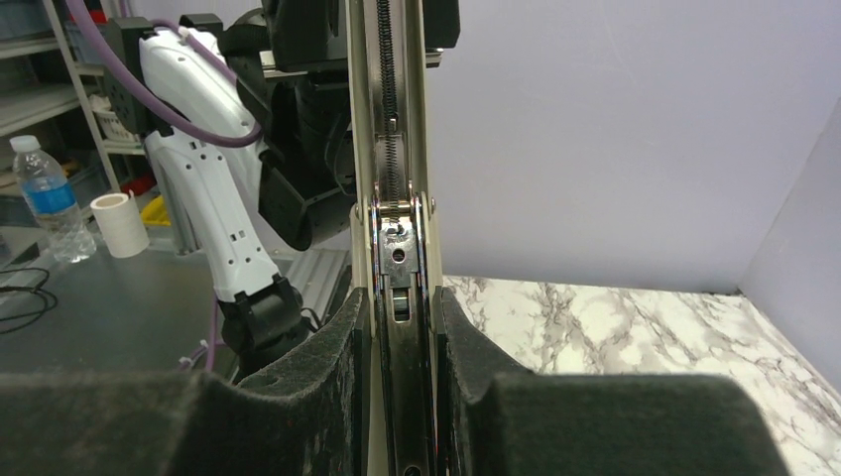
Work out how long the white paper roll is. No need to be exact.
Around 5 in
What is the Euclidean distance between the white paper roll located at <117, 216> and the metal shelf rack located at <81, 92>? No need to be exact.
Around 57 in
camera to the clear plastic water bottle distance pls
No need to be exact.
Around 27 in
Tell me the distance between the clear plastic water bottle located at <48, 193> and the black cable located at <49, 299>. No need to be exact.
Around 7 in
